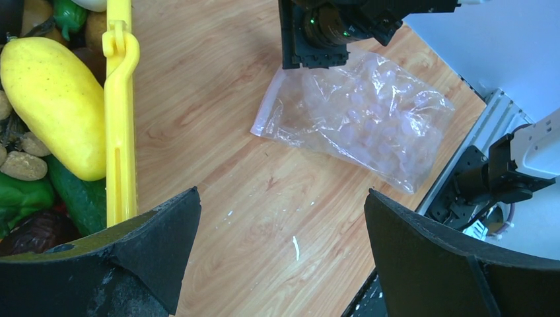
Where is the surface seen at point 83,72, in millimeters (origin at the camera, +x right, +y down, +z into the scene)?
(-160, -70, 224)

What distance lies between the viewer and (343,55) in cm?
38.6

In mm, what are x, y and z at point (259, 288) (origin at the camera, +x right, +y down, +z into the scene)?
(-35, 171, 380)

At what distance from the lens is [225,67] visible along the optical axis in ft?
1.553

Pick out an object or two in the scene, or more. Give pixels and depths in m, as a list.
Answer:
- yellow squash [50, 99]: 0.204 m

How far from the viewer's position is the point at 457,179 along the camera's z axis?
0.525 metres

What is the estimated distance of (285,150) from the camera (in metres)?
0.457

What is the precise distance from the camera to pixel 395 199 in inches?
19.24

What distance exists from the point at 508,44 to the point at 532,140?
36.0cm

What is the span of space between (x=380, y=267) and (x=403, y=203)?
15.78 inches

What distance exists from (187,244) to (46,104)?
0.167 m

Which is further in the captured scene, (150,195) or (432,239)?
(150,195)

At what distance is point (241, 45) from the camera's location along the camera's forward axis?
49.8 cm

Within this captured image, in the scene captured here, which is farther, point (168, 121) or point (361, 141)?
point (361, 141)

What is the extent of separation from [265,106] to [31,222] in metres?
0.325

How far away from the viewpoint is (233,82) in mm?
468

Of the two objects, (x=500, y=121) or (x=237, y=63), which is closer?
(x=237, y=63)

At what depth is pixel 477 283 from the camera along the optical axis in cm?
6.3
